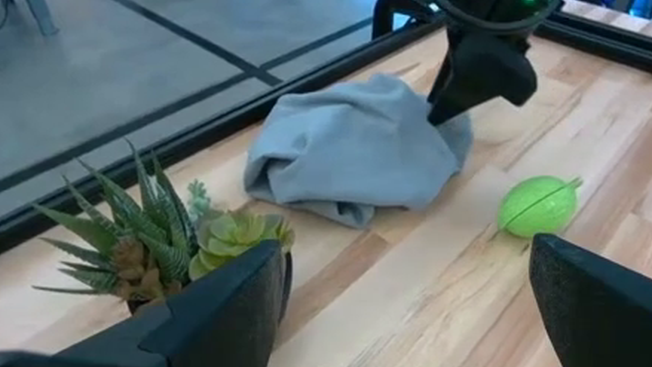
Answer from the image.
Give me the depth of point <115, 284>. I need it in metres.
Around 0.274 metres.
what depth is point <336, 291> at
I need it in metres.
Around 0.369 metres.
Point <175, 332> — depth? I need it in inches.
Around 2.6 inches.
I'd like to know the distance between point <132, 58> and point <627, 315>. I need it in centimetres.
Around 277.8 centimetres.
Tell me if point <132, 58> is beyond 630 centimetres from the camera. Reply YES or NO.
NO.
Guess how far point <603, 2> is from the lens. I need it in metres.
Around 2.217 metres.
